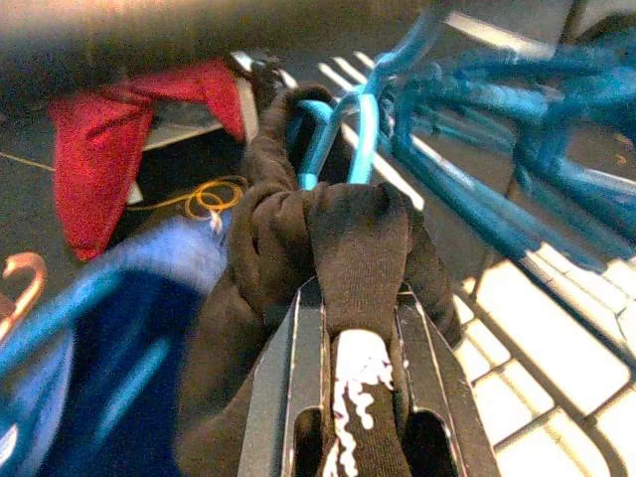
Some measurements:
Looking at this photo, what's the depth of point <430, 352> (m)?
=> 0.073 m
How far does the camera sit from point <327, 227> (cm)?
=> 9.7 cm
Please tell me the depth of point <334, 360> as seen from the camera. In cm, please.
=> 7.4 cm
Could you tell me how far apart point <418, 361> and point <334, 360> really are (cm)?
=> 1.5 cm
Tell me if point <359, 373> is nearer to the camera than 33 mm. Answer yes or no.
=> no
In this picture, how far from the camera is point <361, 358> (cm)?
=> 7.3 cm
